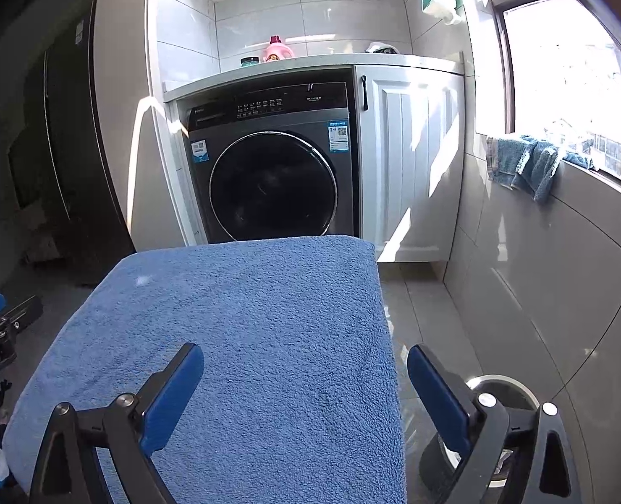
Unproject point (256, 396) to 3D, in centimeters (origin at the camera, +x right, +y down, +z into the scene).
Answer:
(-5.5, 14.8, 23.2)

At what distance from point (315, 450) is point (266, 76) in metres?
0.980

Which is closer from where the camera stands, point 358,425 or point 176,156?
point 358,425

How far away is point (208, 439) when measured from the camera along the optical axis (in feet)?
0.613

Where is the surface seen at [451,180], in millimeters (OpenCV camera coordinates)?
(537, -285, 858)

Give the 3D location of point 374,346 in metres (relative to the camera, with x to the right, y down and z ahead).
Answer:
(0.075, 0.108, 0.276)

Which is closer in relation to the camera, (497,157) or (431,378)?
(431,378)

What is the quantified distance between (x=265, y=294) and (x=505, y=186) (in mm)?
703

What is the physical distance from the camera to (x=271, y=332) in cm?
31.3

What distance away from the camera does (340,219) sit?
0.954 metres

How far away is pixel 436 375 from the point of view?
0.264 ft

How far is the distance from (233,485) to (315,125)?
0.897 m

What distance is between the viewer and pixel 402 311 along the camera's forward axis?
38.25 inches

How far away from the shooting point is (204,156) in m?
0.871

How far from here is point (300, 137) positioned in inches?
31.82

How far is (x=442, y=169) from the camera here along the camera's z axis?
844mm

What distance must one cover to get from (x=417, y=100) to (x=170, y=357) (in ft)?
3.209

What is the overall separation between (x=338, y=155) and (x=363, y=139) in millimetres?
109

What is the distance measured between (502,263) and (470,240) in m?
0.231

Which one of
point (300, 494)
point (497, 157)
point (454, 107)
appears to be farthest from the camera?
point (454, 107)

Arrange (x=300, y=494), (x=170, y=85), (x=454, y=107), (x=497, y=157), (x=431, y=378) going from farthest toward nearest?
(x=170, y=85), (x=454, y=107), (x=497, y=157), (x=300, y=494), (x=431, y=378)

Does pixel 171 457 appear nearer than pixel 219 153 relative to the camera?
Yes

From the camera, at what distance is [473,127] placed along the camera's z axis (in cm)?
69.7
